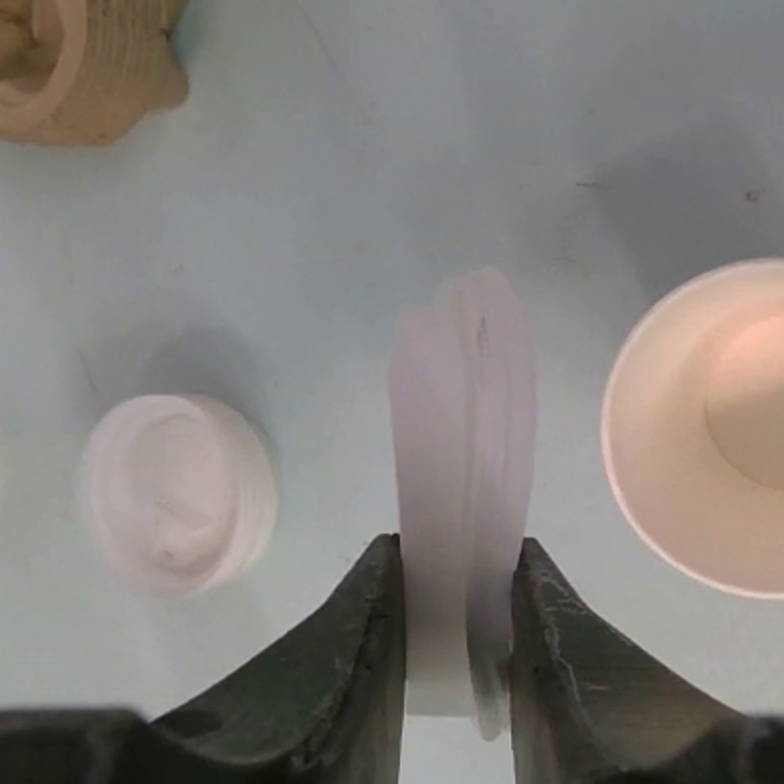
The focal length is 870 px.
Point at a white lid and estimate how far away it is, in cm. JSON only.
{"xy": [180, 485], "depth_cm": 39.7}
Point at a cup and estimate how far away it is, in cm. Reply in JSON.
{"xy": [780, 409], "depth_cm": 30.6}
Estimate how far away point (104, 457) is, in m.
0.41
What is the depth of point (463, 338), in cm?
14.6
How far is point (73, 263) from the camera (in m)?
0.45
